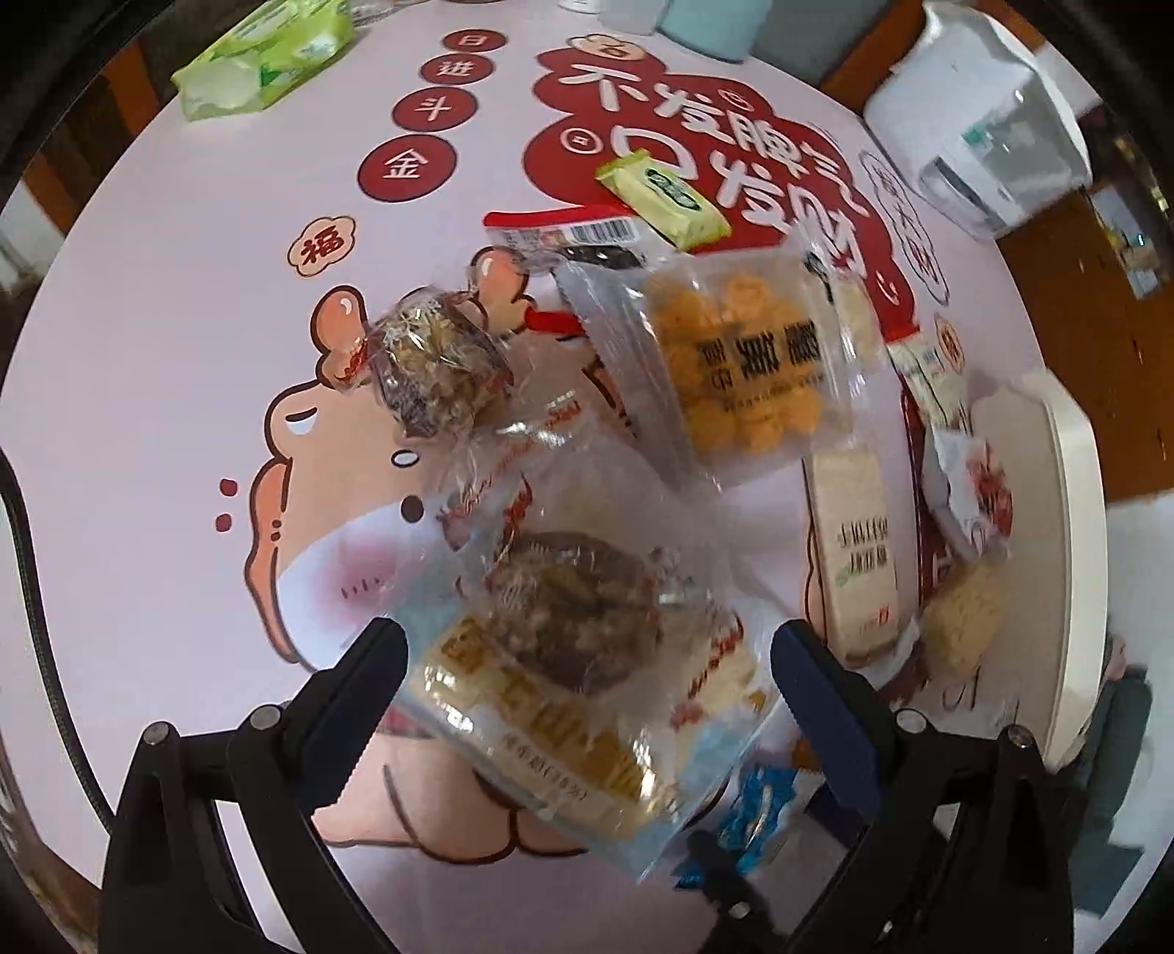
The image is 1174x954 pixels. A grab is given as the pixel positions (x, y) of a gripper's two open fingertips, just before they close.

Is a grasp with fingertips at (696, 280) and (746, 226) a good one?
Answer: No

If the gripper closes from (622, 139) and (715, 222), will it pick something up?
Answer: No

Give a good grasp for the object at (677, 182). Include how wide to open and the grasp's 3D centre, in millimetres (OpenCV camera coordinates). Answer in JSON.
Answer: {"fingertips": [[609, 161], [708, 253]], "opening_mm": 84, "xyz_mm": [42, -165, 213]}

